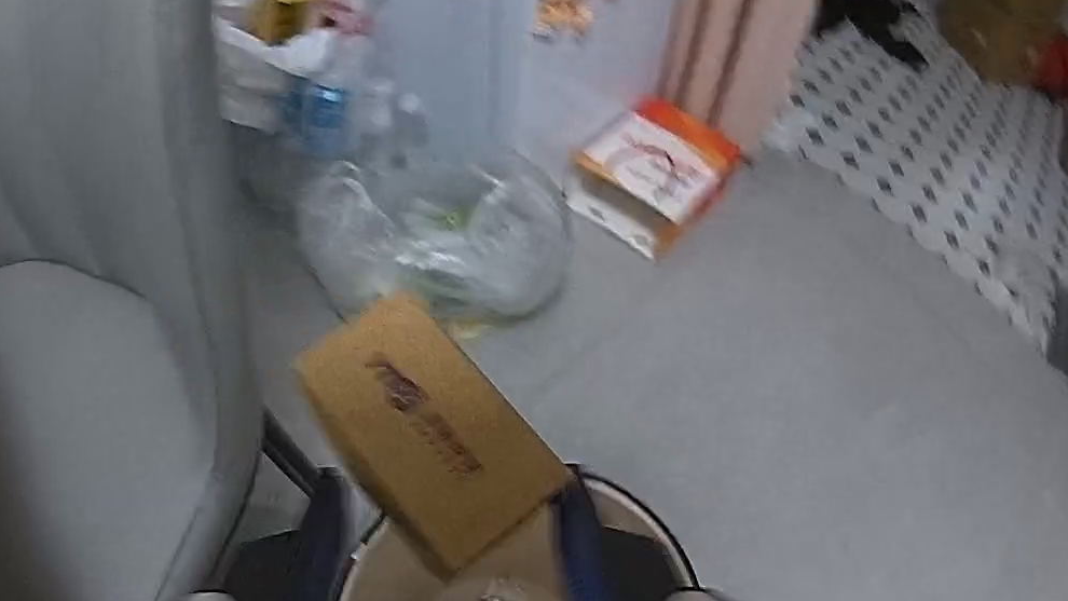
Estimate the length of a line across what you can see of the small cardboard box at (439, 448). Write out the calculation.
Physical size ~ 4.6 cm
Edges: (340, 326), (511, 536)
Apparent size = sqrt((511 - 340)**2 + (536 - 326)**2) = 271 px
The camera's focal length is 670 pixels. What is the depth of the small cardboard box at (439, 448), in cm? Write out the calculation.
Distance from the camera = focal length * physical size / apparent size = 670 * 4.6 / 271 = 11.4 cm
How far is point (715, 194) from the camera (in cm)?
112.7
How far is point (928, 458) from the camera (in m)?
0.864
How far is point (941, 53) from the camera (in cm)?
164.7
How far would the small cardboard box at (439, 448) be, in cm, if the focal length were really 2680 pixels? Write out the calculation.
Distance from the camera = focal length * physical size / apparent size = 2680 * 4.6 / 271 = 45.5 cm
